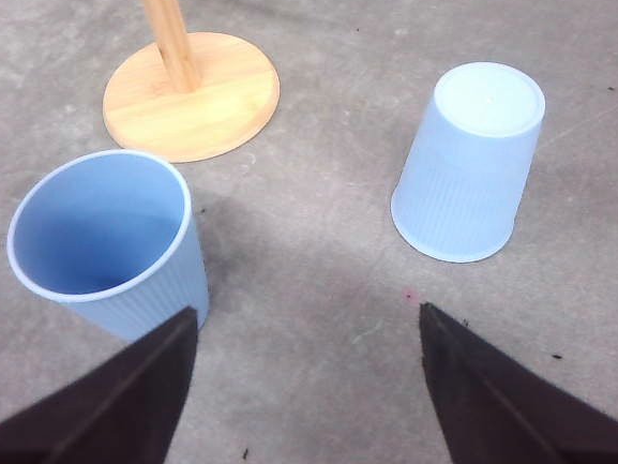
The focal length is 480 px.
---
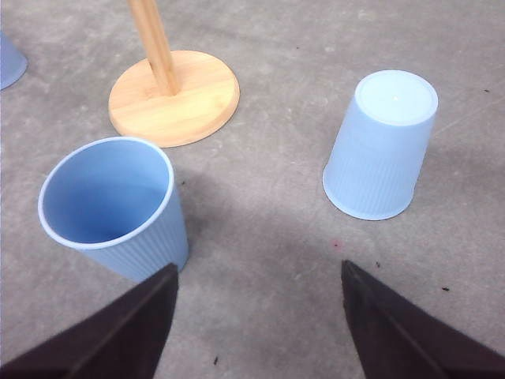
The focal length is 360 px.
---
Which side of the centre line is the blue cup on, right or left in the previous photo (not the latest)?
right

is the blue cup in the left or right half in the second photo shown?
right

